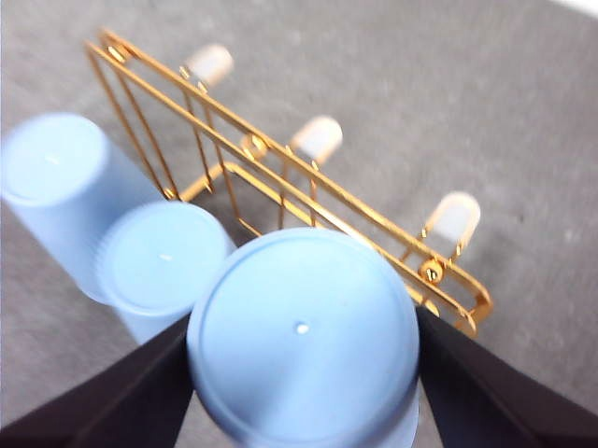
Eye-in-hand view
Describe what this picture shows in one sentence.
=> A dark gripper is around a light blue, round-ended object, with two similar blue objects and a gold wire rack with white tips nearby on a gray surface.
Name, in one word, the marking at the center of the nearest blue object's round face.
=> Dot
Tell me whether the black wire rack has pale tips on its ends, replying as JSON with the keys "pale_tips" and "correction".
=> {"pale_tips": true, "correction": "The wire rack is gold, not black."}
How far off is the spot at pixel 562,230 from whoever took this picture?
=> 13.8 inches.
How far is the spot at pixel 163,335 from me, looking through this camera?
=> 4.1 inches.
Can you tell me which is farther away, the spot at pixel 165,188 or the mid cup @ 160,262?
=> The spot at pixel 165,188.
